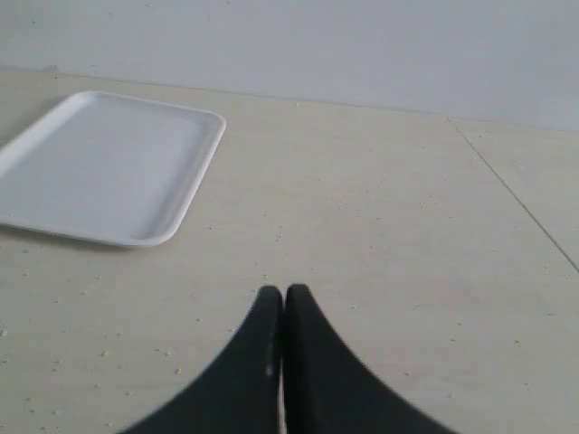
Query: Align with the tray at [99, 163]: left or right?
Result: left
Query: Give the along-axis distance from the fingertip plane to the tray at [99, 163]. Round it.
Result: ~34 cm
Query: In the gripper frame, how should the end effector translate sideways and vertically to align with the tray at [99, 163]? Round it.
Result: left 19 cm, down 5 cm
